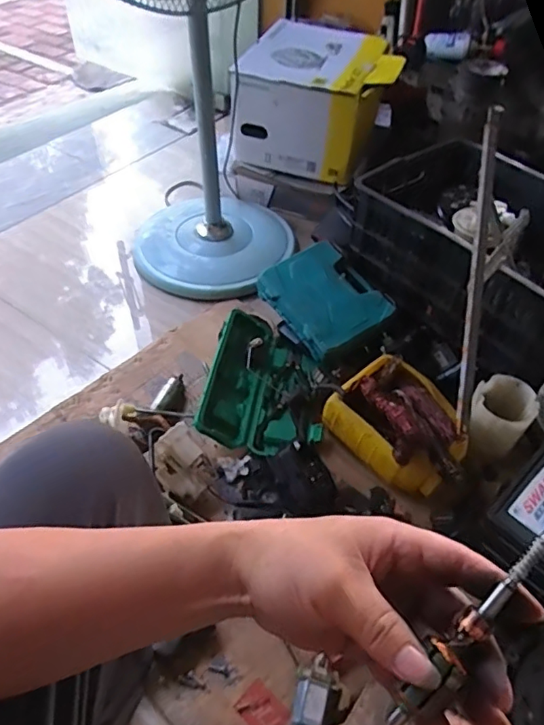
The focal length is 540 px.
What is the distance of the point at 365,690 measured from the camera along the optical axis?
677 mm

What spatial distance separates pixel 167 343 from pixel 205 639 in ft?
1.898

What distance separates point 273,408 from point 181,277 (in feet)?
1.577

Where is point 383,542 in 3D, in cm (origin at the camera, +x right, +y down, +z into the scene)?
(5.9, 9.5, 28.3)

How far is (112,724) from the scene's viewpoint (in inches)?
21.27

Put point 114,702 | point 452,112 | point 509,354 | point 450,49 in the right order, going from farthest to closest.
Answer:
point 450,49 > point 452,112 > point 509,354 > point 114,702

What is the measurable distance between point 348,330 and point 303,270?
16.2cm

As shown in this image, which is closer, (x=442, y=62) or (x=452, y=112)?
(x=452, y=112)

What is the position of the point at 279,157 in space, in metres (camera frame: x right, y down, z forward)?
(0.018, -0.510, 1.338)

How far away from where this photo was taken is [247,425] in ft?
3.114

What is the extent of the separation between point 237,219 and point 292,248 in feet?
0.571

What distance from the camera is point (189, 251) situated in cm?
130.5

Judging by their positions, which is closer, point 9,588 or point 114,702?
point 9,588

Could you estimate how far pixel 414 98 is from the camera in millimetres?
1514

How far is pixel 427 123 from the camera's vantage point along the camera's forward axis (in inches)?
60.54

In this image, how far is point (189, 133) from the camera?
6.117ft

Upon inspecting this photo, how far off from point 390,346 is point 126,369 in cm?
51.6

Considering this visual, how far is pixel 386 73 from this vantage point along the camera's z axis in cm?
131.8

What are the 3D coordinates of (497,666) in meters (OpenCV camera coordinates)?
(0.108, 0.145, 0.257)

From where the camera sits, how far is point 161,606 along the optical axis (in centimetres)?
30.5

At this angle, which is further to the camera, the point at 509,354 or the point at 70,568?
the point at 509,354

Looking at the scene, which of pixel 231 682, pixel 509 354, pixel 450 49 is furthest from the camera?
pixel 450 49

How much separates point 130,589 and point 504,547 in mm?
515
